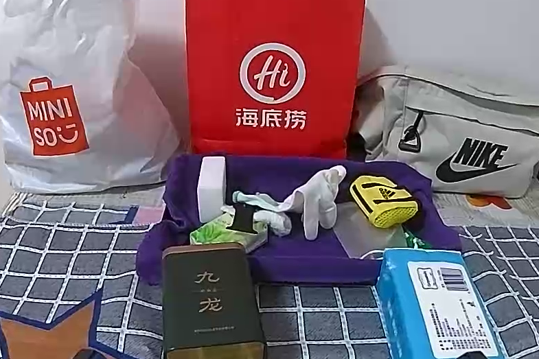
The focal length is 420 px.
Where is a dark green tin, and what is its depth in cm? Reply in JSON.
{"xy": [213, 316], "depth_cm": 32.8}
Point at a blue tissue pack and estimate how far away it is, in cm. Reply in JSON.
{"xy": [439, 329], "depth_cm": 33.9}
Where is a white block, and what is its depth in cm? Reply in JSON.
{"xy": [213, 184], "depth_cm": 48.8}
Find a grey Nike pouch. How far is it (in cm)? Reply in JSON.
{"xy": [467, 136], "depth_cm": 57.3}
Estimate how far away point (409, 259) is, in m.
0.406
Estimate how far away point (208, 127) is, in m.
0.576
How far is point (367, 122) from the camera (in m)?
0.610
